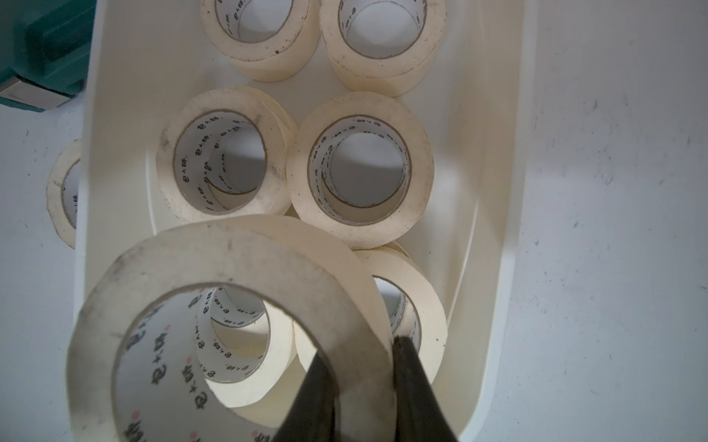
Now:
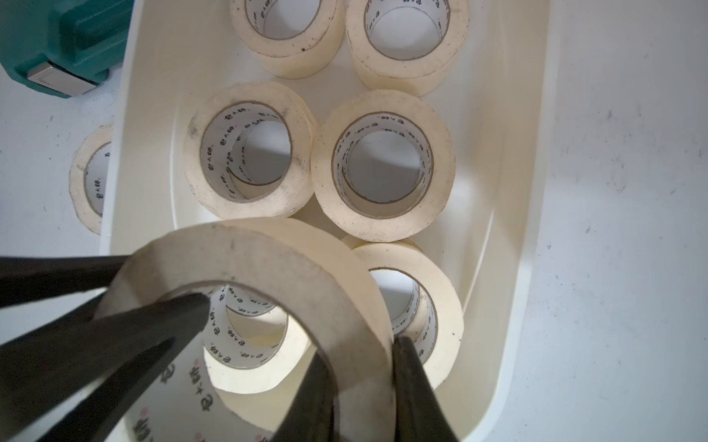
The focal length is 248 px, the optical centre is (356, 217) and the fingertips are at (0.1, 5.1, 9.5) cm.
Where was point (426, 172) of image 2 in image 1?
[406, 174]
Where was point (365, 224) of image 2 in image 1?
[344, 232]
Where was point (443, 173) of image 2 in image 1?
[422, 176]
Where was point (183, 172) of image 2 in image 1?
[158, 186]
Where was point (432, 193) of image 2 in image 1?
[411, 197]
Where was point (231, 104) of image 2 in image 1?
[202, 113]
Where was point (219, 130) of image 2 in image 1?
[193, 140]
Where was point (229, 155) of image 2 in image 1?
[206, 164]
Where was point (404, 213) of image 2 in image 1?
[384, 218]
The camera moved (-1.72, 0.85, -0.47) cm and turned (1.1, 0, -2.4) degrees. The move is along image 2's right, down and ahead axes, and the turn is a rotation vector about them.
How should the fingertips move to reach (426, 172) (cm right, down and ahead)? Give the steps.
Same point in image 1: (406, 174)
Lens distortion: small
Corrected for the turn = (406, 174) rotated by (-1.1, 0, 2.4) degrees = (407, 181)
Disparity in x = 407 - 426 = -19 px
Pixels from centre = 407 - 356 = 51 px
Depth = (focal length * move right - pixels from centre * move ahead) / disparity = (248 * (-1.72) - 51 * (-0.47)) / (-19) = (-426.56 - (-23.97)) / (-19) = -402.59 / (-19) = 21.2 cm
Right of the camera ~ 6.0 cm
Down from the camera ~ -3.5 cm
From the fingertips = (right, down, depth) - fingertips = (6.0, -3.5, 21.2) - (0.1, 5.1, 9.5) = (5.9, -8.6, 11.7) cm
Between the fingers? no
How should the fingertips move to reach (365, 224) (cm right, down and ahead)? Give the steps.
Same point in image 1: (344, 232)
Lens distortion: small
Corrected for the turn = (344, 232) rotated by (-1.1, 0, 2.4) degrees = (343, 236)
Disparity in x = 343 - 365 = -22 px
Pixels from centre = 343 - 356 = -13 px
Depth = (focal length * move right - pixels from centre * move ahead) / disparity = (248 * (-1.72) - (-13) * (-0.47)) / (-22) = (-426.56 - 6.11) / (-22) = -432.67 / (-22) = 19.7 cm
Right of the camera = (x - centre x) * depth / focal length = (365 - 356) * 19.7 / 248 = 0.7 cm
Down from the camera = (y - centre y) * depth / focal length = (224 - 217) * 19.7 / 248 = 0.6 cm
From the fingertips = (right, down, depth) - fingertips = (0.7, 0.6, 19.7) - (0.1, 5.1, 9.5) = (0.6, -4.5, 10.2) cm
Between the fingers? no
